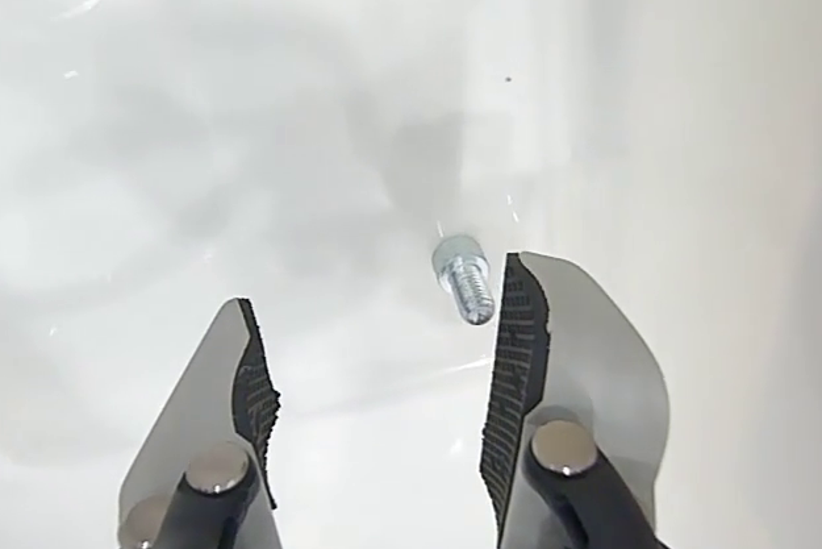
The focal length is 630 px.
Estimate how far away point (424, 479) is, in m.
0.22
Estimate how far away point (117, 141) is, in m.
0.12
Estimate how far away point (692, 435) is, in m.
0.23
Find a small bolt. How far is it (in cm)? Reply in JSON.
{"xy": [460, 265], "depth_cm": 15.2}
